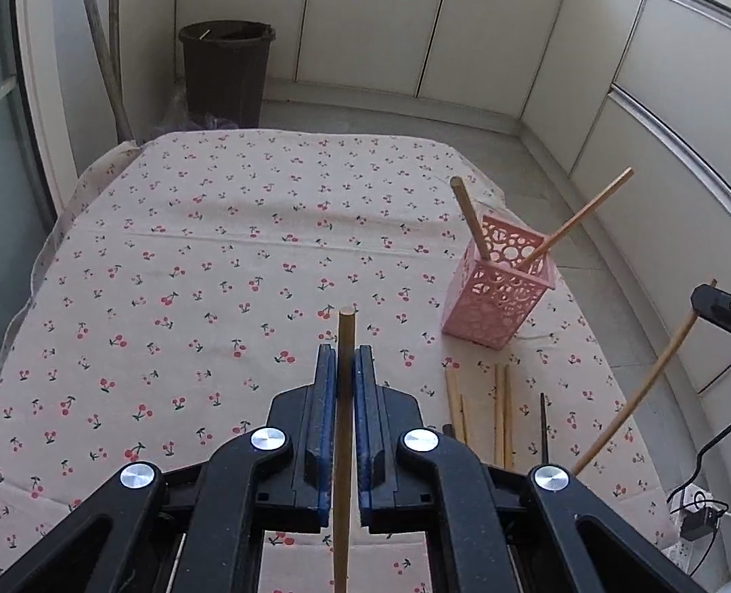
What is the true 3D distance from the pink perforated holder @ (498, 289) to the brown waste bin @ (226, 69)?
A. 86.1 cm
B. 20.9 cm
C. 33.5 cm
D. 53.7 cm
A.
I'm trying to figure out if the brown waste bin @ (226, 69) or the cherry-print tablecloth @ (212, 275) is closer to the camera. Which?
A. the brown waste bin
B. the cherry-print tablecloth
B.
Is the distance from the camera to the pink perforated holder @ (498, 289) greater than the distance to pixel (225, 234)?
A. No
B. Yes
A.
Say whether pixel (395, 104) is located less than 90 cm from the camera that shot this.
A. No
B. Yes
A.
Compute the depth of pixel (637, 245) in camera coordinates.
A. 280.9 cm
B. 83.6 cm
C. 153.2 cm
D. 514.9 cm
B.
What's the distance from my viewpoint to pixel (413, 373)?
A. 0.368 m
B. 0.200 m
A.
